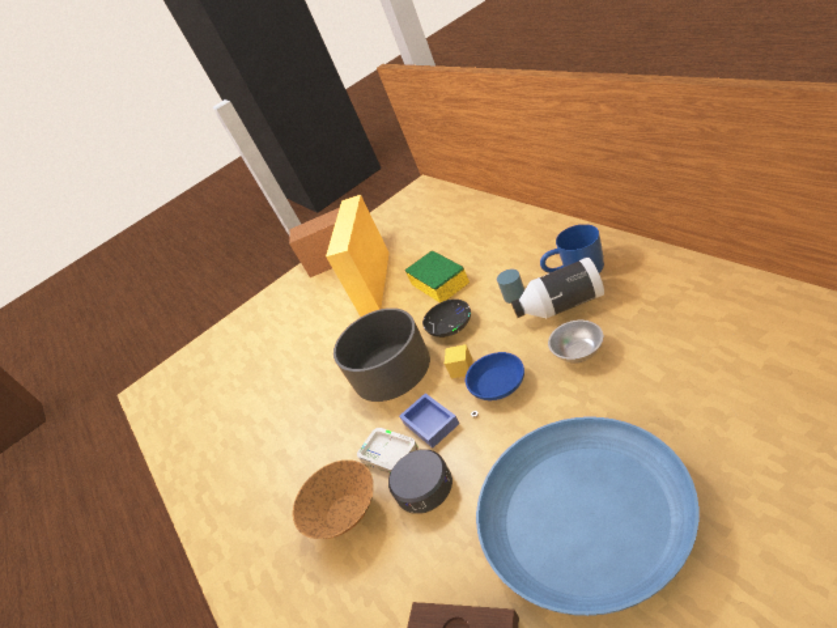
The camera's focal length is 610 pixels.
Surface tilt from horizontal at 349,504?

0 deg

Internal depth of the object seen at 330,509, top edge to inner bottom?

3.9cm

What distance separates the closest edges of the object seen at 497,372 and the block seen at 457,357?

0.7cm

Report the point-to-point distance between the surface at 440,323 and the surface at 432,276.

10.5cm

